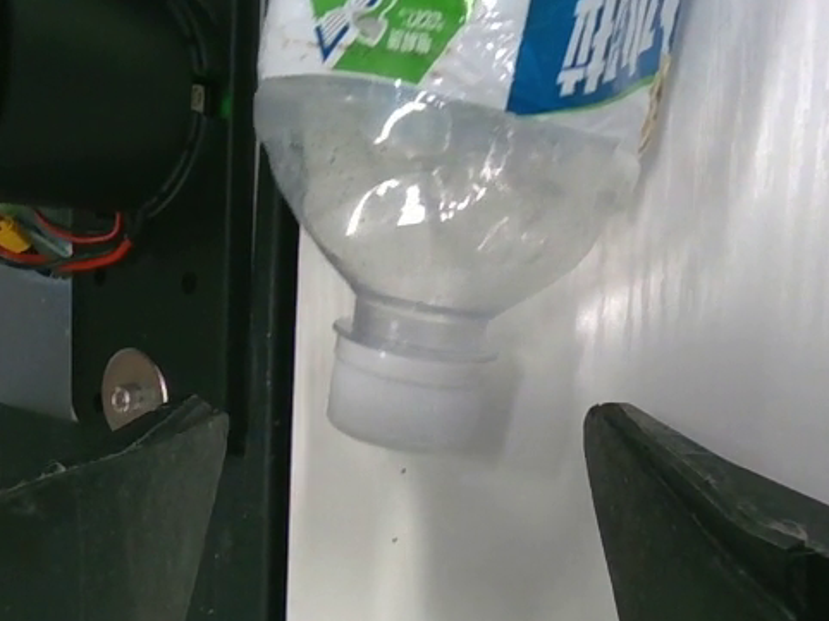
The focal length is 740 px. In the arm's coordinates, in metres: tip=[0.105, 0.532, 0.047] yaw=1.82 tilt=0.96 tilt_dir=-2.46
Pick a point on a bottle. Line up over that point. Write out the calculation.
Bottle: at (463, 66)
Going straight down, the gripper lands at: (401, 407)
Error right in the image ~ 0.030 m
Error up in the image ~ 0.055 m
Image right, in the arm's axes = (cos(yaw), sin(yaw)) = (cos(1.82), sin(1.82)) = (-0.247, 0.969)
Image up, in the arm's axes = (-sin(yaw), cos(yaw)) = (-0.969, -0.247)
Move = error right * image right + error up * image up = 0.030 * (-0.247, 0.969) + 0.055 * (-0.969, -0.247) = (-0.061, 0.015) m
Target = tip + move = (0.105, 0.532) + (-0.061, 0.015) = (0.044, 0.547) m
Distance to move = sqrt((-0.061)**2 + 0.015**2) = 0.063 m
Already lined up (within 0.02 m)? 0.063 >= 0.02, so no
